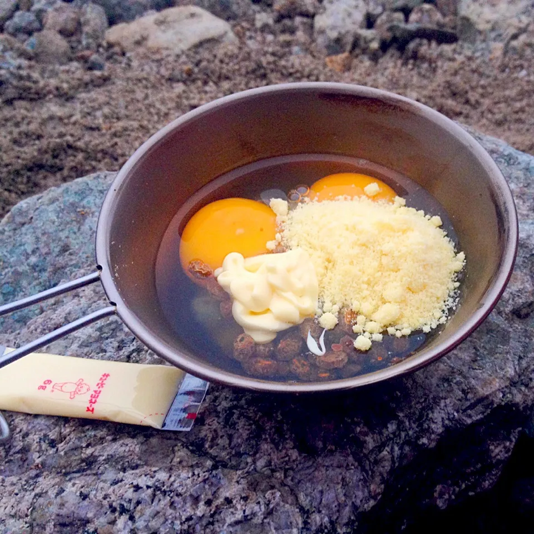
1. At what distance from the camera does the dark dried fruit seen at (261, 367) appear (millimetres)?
The dark dried fruit seen at (261, 367) sits about 277 mm away.
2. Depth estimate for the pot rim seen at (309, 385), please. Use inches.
9.2 in, roughly.
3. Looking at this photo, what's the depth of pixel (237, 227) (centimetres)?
The camera is 31.9 cm from pixel (237, 227).
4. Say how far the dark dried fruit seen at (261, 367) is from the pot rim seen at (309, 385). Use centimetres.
Approximately 4.5 cm.
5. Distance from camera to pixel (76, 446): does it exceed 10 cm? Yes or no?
Yes
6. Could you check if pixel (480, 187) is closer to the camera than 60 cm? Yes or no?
Yes
